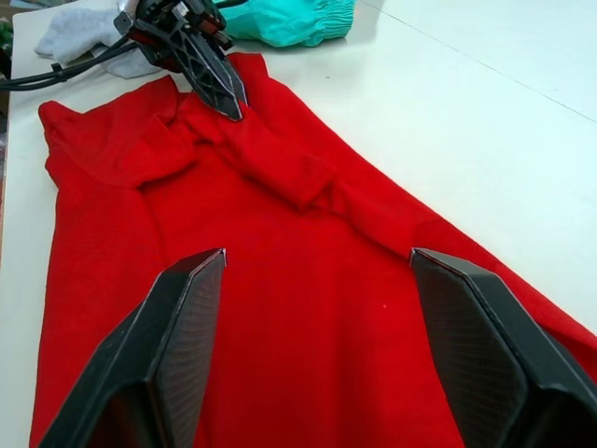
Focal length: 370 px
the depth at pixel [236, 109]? around 0.271 m
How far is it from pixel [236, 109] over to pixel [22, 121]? around 0.205 m
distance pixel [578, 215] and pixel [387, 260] around 0.110 m
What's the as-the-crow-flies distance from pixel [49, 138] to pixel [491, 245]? around 0.314 m
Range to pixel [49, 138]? around 0.277 m
